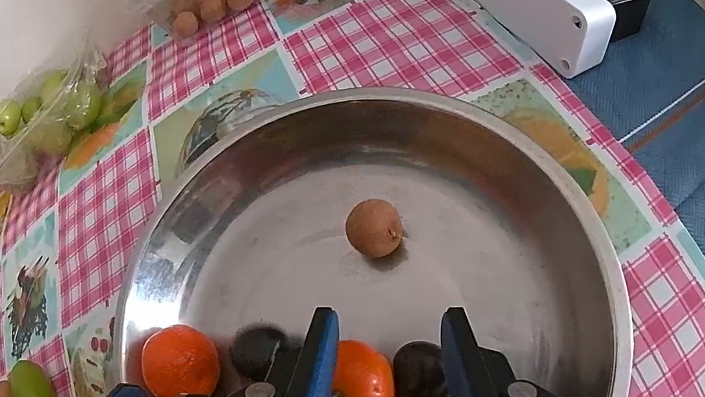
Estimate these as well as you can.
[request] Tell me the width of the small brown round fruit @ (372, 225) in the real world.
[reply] 24 mm
